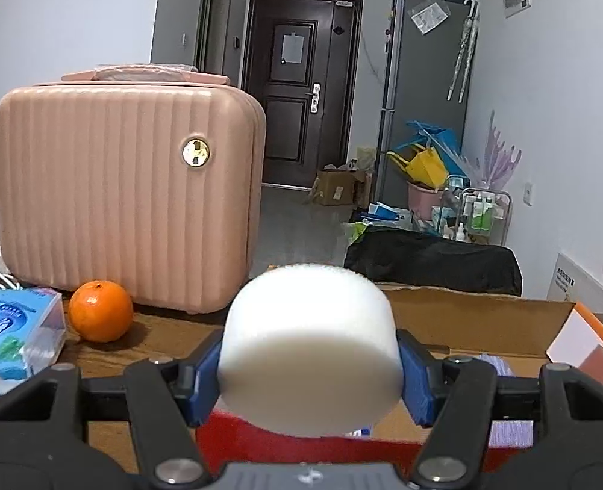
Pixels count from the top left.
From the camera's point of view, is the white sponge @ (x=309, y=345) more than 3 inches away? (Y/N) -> Y.
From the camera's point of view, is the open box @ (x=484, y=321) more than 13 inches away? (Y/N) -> Y.
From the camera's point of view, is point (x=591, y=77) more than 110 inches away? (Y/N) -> N.
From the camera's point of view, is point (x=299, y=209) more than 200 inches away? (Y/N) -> N.
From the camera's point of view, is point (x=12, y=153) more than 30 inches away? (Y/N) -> N.
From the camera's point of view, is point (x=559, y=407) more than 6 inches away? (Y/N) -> N.
